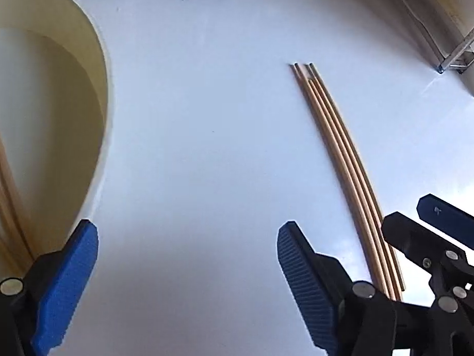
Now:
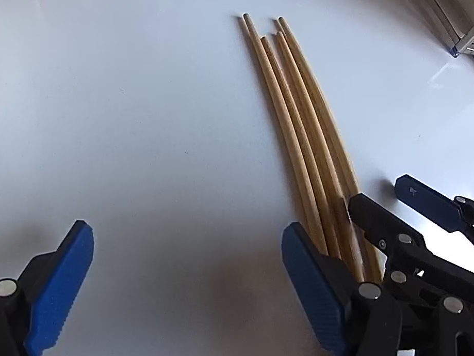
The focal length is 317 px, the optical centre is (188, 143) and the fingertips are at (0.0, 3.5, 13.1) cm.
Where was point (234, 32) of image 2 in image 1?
[290, 78]
